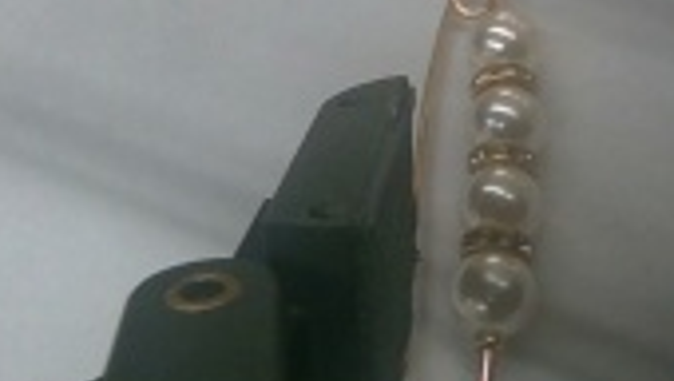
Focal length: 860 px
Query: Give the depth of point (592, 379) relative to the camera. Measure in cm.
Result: 11.1
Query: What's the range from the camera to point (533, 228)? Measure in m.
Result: 0.123
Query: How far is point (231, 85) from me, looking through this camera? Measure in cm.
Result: 14.7
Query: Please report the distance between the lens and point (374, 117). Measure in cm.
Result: 9.5
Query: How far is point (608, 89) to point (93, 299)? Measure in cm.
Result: 8.3
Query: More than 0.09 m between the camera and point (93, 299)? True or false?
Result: true
